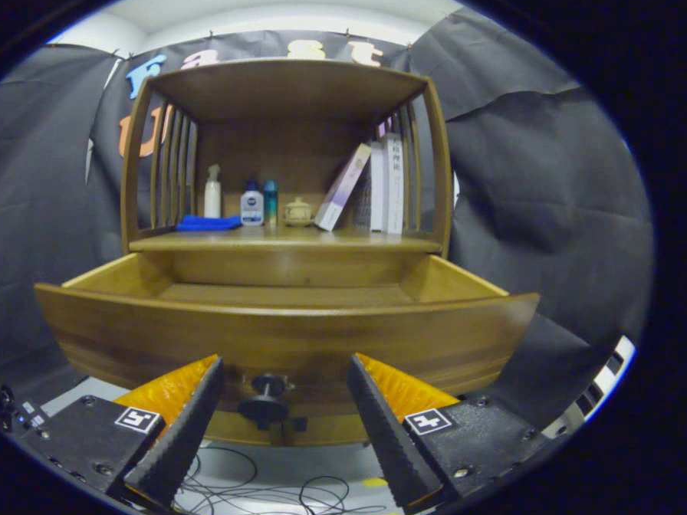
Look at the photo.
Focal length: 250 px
### The countertop @ column 285, row 242 further away than the folded blue cloth @ column 208, row 223? (yes/no)
No.

### Determine the distance from the spot at column 459, row 273 to the little lidded jar @ column 299, row 211. I need it in cm. No need to be exact.
43 cm.

### Check whether the distance from the camera to the little lidded jar @ column 299, row 211 exceeds 44 cm. (yes/no)
Yes.

### Give the depth of the white spray bottle @ column 212, row 191 relative to the camera. I need it in cm. No need to be exact.
57 cm.

### How far from the camera would you say the leaning box @ column 344, row 187 is? I need it in cm. No need to be exact.
53 cm.

